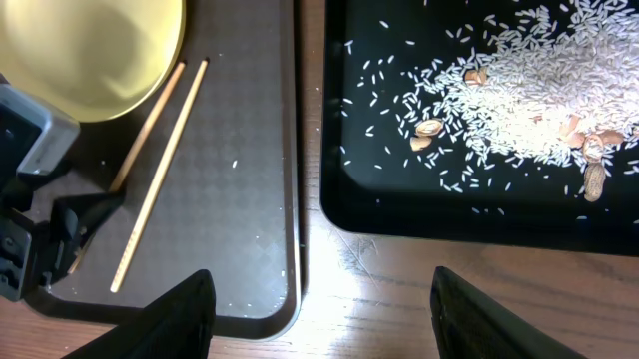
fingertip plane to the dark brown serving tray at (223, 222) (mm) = 171
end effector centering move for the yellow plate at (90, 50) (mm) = 195 left and 57 up
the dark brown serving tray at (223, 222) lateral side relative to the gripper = left
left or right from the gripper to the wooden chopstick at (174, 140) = left
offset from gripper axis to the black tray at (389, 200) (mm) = 57 right and 53 down
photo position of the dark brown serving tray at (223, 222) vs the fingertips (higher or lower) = higher
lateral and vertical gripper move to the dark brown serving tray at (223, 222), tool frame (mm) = 83 left and 83 down
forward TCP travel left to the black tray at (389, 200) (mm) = 156
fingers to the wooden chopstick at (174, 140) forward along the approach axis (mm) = 194
